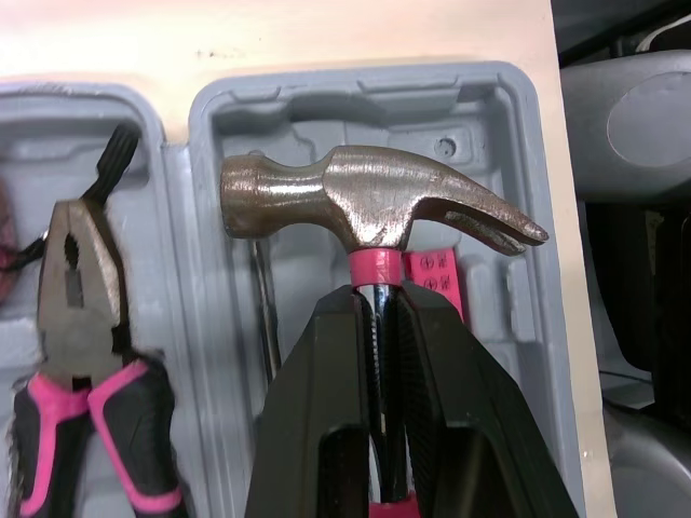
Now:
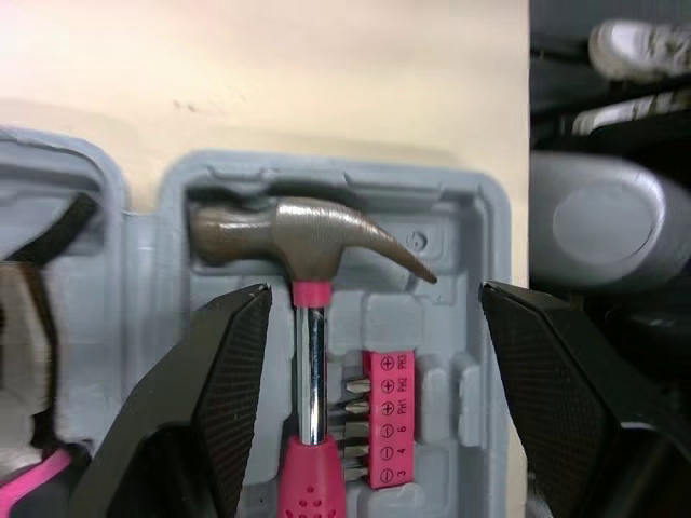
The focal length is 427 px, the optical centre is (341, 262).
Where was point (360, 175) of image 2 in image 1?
[373, 80]
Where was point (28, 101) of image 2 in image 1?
[74, 65]
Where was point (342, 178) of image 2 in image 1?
[356, 86]
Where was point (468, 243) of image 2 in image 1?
[496, 136]
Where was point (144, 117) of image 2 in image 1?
[171, 62]
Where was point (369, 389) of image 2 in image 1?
hidden
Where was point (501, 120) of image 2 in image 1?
[517, 8]
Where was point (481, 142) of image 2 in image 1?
[497, 35]
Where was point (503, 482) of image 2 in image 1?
[567, 379]
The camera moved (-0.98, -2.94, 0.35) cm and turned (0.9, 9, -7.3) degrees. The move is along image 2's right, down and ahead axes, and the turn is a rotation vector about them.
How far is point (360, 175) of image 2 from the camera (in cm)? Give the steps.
Match in image 1: (373, 80)
Lens distortion: small
Corrected for the turn = (373, 80) rotated by (-0.9, -9, 7.3) degrees = (328, 90)
Parallax in y = 90 - 175 = -85 px
Pixels from centre = 90 - 262 = -172 px
Depth = (focal length · move down - pixels from centre · move ahead) / parallax = (427 · (-2.94) - (-172) · 0.35) / (-85) = (-1255.38 - (-60.2)) / (-85) = -1195.18 / (-85) = 14.1 cm
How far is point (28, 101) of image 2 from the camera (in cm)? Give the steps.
Match in image 1: (74, 65)
Lens distortion: small
Corrected for the turn = (74, 65) rotated by (-0.9, -9, 7.3) degrees = (4, 10)
Parallax in y = 10 - 101 = -91 px
Pixels from centre = 10 - 262 = -252 px
Depth = (focal length · move down - pixels from centre · move ahead) / parallax = (427 · (-2.94) - (-252) · 0.35) / (-91) = (-1255.38 - (-88.2)) / (-91) = -1167.18 / (-91) = 12.8 cm
